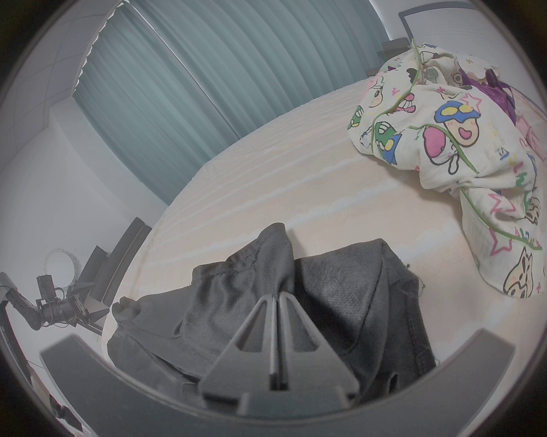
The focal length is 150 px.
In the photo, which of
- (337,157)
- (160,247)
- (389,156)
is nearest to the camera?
(389,156)

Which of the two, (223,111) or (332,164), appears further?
(223,111)

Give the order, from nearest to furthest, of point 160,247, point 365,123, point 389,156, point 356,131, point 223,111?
1. point 389,156
2. point 365,123
3. point 356,131
4. point 160,247
5. point 223,111

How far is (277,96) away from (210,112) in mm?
657

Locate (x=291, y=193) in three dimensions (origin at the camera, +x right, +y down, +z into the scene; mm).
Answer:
(27, -38, 217)

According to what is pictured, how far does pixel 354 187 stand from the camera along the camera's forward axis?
15.9 cm

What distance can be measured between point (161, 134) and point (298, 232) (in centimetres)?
202.3

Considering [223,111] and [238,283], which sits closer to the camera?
[238,283]

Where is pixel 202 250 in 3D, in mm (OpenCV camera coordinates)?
(-123, 56, 241)

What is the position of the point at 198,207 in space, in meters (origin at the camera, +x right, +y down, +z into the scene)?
(-0.223, -0.032, 0.410)

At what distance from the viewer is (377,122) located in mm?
125

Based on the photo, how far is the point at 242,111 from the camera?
1164 millimetres

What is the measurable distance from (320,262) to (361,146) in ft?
0.56

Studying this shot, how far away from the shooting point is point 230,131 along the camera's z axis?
1309mm

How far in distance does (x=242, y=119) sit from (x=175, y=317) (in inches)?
59.71

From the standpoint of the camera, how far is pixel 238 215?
254 mm

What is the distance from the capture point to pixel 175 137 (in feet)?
4.44

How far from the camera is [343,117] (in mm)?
311

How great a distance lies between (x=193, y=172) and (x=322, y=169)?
1.91 metres

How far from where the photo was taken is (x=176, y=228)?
0.40 metres

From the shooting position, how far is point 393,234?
104 millimetres

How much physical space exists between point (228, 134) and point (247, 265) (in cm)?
155.3

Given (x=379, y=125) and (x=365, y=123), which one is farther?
(x=365, y=123)
